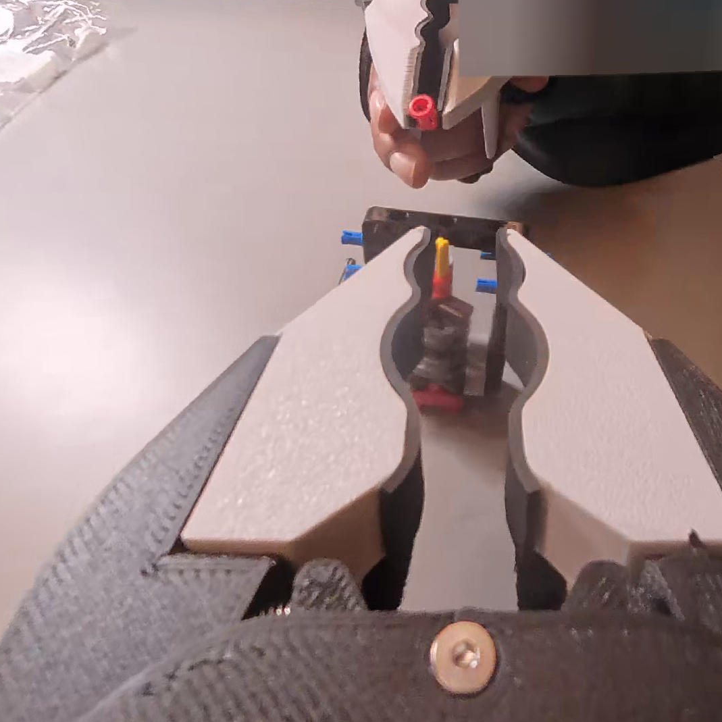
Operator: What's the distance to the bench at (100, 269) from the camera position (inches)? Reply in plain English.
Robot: The bench at (100, 269) sits about 11.9 inches away.
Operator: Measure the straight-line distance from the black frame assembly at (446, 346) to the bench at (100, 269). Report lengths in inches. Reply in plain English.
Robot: 7.9 inches
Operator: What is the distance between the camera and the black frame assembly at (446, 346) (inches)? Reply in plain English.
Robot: 7.3 inches or so.
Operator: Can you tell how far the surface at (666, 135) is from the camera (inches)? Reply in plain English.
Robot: Roughly 12.7 inches from the viewpoint.
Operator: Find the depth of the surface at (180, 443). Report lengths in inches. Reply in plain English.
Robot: Approximately 3.3 inches.
